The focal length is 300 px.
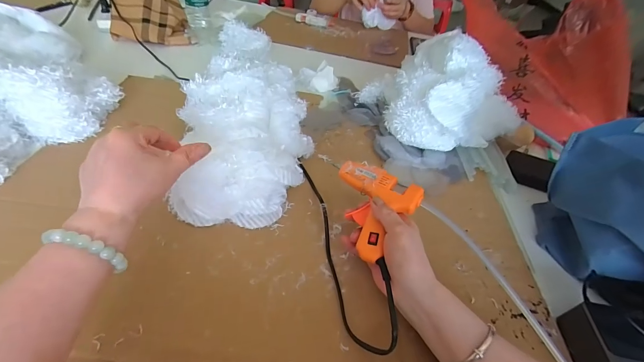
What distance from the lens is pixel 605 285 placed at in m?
0.36

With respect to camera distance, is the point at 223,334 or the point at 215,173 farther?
the point at 215,173

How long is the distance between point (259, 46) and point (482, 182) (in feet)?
2.03

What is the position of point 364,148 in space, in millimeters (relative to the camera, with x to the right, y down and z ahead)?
(81, -61, 561)

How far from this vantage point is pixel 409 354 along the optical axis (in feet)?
1.02

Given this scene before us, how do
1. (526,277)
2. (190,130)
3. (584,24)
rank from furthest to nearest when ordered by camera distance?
(584,24)
(190,130)
(526,277)

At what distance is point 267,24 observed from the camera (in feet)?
3.27

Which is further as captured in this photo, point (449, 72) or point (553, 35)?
point (553, 35)

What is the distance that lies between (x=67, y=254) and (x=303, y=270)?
226 millimetres

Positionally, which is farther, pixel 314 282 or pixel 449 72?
pixel 449 72

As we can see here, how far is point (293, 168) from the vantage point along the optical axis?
444mm

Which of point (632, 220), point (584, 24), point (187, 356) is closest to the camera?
point (187, 356)

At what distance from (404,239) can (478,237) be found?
0.20 meters

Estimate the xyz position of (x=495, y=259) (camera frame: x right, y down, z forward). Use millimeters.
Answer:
(245, 111, 419)

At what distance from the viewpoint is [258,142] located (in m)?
0.43

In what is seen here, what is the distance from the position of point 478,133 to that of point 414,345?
405 mm

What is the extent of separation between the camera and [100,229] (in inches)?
9.34

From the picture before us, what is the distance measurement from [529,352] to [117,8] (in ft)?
3.58

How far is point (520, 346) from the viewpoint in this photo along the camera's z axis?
33.6 cm

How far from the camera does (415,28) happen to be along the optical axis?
1.17 meters

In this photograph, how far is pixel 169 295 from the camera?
0.32m

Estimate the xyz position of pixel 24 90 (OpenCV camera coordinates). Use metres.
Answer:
(-0.441, -0.134, 0.440)

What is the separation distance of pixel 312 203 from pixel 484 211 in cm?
27.7
